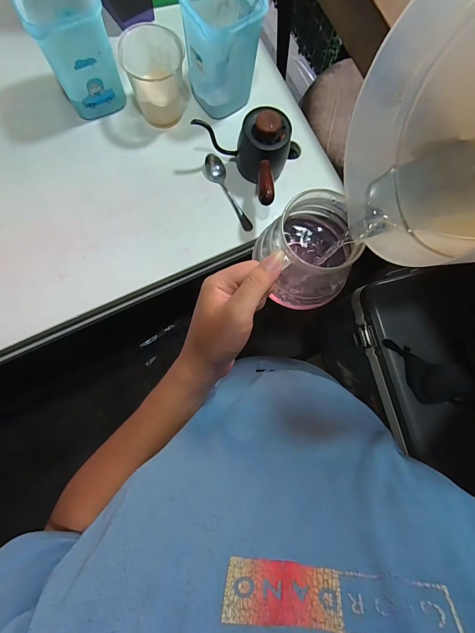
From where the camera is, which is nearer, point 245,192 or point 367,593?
point 367,593

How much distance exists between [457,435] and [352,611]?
0.564 meters

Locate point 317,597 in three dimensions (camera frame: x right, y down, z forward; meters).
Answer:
(0.036, 0.128, 0.144)

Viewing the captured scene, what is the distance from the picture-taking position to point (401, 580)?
151 mm

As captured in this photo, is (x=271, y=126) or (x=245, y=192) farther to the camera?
(x=245, y=192)

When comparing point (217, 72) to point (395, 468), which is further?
point (217, 72)

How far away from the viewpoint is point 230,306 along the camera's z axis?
0.258 m

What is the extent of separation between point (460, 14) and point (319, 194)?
135 millimetres

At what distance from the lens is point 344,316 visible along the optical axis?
2.785 ft

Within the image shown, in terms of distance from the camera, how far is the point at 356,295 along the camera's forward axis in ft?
2.148

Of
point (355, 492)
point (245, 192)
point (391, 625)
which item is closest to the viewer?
point (391, 625)

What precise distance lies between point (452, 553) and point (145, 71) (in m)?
0.641

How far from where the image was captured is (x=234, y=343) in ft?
0.855

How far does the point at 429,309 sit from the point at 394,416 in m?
0.219

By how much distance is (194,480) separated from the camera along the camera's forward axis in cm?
20.8

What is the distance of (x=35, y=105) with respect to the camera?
1.606 feet

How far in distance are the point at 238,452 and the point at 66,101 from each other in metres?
0.582

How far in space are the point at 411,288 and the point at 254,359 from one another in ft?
1.278

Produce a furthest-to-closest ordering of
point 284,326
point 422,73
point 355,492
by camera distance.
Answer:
point 284,326
point 422,73
point 355,492

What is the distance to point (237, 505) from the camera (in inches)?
7.46

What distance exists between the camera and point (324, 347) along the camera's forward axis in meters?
0.910

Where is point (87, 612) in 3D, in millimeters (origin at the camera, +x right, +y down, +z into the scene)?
(-70, 138, 148)

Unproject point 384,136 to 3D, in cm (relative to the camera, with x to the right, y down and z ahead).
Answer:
(12.0, -14.7, 25.8)
